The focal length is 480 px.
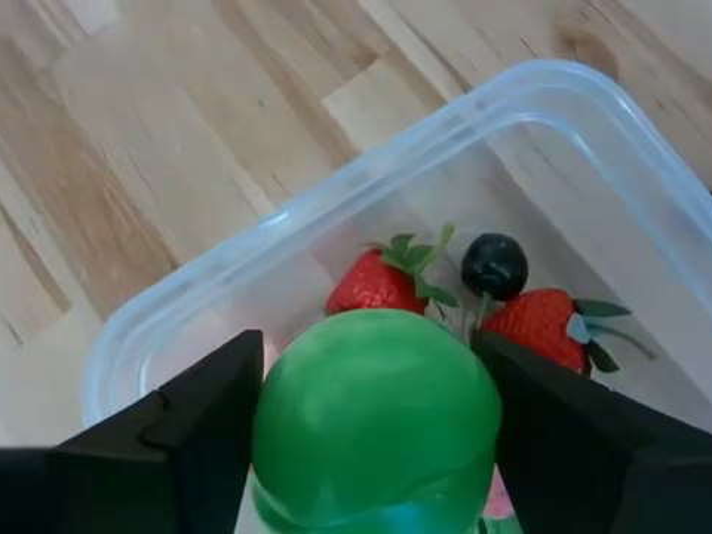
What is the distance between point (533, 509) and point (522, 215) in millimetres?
136

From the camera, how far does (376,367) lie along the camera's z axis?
0.253 feet

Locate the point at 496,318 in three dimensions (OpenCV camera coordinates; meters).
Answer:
(0.050, 0.018, 0.173)

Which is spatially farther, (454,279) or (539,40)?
(539,40)

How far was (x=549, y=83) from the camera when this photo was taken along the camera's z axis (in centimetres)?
20.9

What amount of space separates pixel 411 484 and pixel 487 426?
16 mm

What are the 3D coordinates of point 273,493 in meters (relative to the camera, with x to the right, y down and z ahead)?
(-0.013, 0.036, 0.075)

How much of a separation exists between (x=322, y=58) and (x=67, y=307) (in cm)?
14.4

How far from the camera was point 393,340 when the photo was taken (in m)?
0.080

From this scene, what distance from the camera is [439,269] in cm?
19.1

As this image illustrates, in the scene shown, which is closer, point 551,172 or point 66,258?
point 66,258

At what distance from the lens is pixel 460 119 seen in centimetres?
20.3

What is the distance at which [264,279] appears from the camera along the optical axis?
7.23 inches

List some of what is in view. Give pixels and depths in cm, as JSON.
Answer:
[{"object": "dark berry", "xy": [493, 264], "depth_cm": 17.4}, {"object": "tupperware", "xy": [597, 92], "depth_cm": 21.0}]

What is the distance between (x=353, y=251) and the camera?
18.9 centimetres

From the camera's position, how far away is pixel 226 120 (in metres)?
0.194

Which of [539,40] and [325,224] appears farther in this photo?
[539,40]

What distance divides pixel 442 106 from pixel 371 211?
2.18 inches
